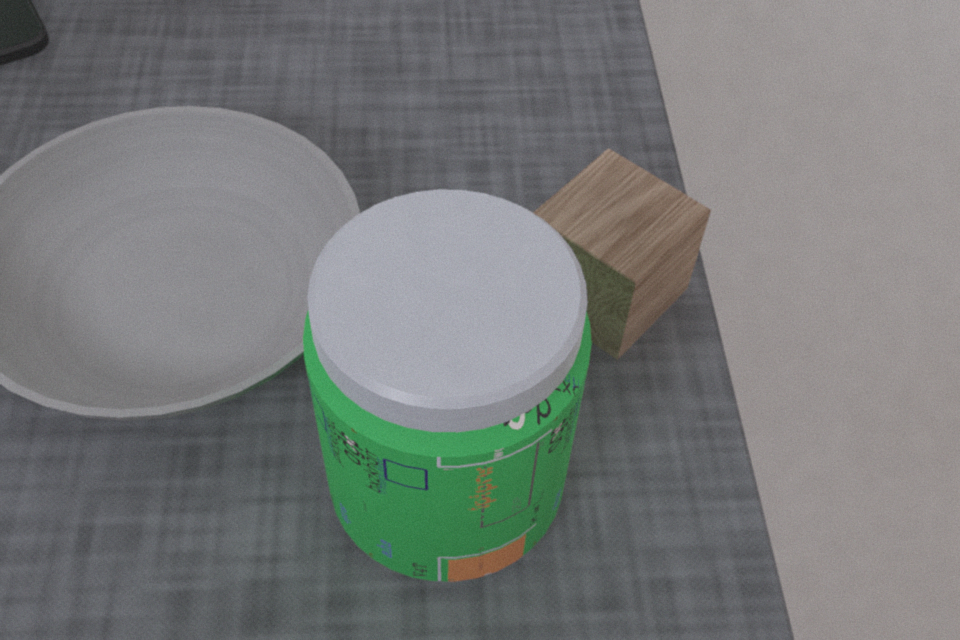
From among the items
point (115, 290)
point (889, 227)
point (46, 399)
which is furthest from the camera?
point (889, 227)

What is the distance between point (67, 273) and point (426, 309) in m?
0.196

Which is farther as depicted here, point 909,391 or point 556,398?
point 909,391

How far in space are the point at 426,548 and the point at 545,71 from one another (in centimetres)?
26.1

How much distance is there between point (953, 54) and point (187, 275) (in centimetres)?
142.0

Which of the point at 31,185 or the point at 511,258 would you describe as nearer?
the point at 511,258

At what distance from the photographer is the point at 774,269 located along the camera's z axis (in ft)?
4.083

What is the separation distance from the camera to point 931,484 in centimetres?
107.4

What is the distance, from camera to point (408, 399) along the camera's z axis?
0.248 meters

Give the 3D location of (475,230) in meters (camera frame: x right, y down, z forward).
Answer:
(-0.001, -0.024, 0.280)

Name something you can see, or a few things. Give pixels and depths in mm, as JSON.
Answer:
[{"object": "jar", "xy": [446, 379], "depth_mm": 250}, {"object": "bowl", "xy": [161, 260], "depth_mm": 402}]

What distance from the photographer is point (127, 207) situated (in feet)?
1.351

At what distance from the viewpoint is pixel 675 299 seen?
0.401 m

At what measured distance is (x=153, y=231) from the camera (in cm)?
41.1

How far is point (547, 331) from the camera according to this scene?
0.260 meters

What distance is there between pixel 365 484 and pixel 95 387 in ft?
0.420

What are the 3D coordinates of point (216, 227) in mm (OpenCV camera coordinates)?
(-106, -37, 413)

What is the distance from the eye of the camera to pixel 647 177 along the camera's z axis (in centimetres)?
37.7
